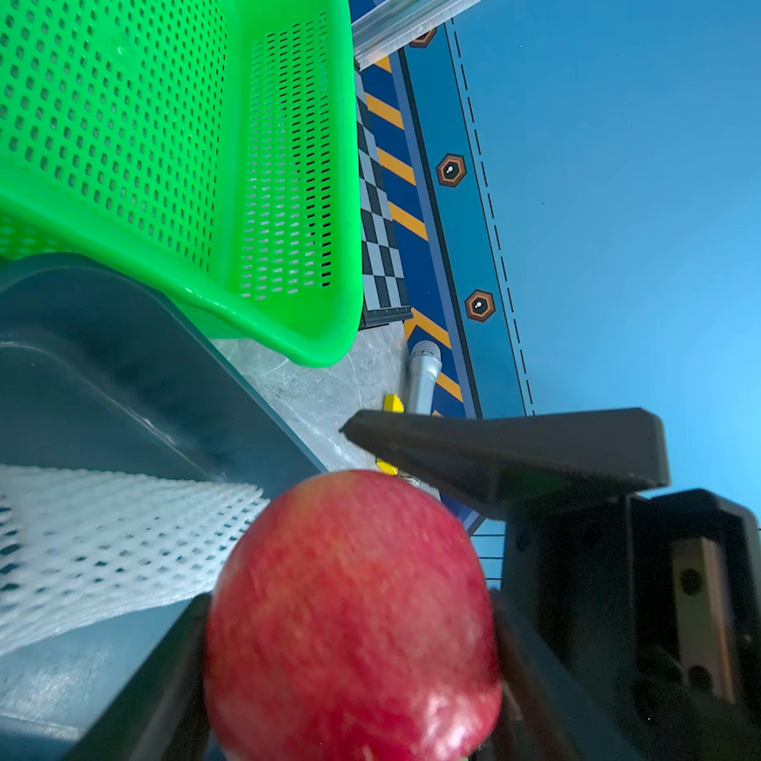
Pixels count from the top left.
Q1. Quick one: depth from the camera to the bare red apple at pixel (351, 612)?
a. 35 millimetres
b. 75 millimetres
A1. b

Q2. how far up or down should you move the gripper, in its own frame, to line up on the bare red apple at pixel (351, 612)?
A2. Up 19 millimetres

